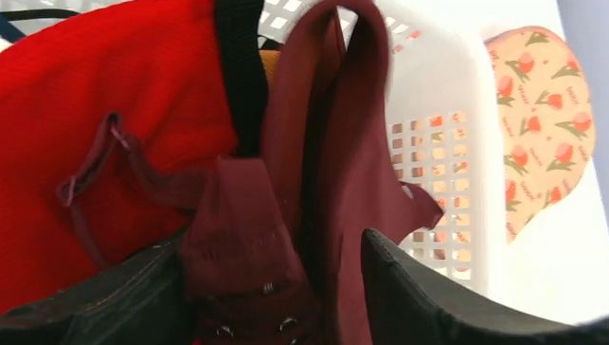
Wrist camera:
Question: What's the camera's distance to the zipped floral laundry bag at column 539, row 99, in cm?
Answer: ~43.4 centimeters

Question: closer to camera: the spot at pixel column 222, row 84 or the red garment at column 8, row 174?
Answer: the red garment at column 8, row 174

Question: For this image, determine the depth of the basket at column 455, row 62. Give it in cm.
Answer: ~24.3 centimeters

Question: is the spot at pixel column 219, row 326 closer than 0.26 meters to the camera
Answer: yes

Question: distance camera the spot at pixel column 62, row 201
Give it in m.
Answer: ~0.135 meters

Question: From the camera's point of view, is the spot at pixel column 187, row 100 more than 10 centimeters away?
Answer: yes

